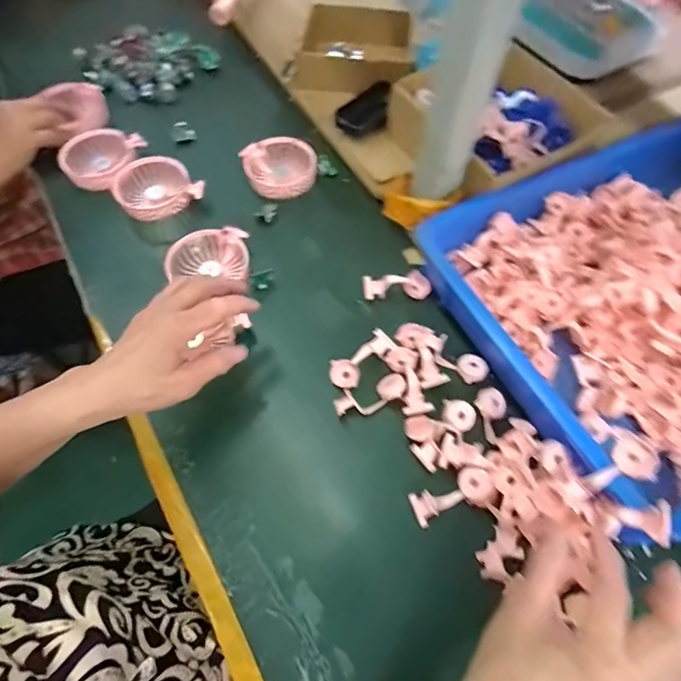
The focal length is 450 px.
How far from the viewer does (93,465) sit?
3.589 feet

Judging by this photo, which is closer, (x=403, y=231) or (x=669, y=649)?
(x=669, y=649)

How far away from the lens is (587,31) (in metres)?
0.668

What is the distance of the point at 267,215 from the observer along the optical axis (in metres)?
0.563

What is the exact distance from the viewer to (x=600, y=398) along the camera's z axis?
43.7 centimetres

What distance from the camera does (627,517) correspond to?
35.0 centimetres

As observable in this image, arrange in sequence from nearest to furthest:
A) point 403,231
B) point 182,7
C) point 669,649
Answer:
point 669,649 < point 403,231 < point 182,7

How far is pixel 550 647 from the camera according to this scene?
27.1 cm

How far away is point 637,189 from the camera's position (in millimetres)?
543

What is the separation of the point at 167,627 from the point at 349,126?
58.3 centimetres

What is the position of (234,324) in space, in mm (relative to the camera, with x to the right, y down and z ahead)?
(-114, -17, 480)

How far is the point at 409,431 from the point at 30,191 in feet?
2.453

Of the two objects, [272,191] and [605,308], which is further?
[272,191]

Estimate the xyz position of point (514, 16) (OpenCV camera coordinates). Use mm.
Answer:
(271, -506, 699)

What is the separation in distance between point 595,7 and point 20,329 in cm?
113.3

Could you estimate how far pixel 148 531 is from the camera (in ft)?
1.656

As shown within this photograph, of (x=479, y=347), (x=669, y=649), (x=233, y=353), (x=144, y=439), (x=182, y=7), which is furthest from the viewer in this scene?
(x=182, y=7)

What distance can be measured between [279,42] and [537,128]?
487 millimetres

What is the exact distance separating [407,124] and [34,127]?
1.604ft

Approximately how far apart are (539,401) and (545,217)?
0.231m

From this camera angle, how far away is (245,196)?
70.9 centimetres

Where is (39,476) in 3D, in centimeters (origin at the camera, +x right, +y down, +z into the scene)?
(-70.7, 32.1, 105.3)
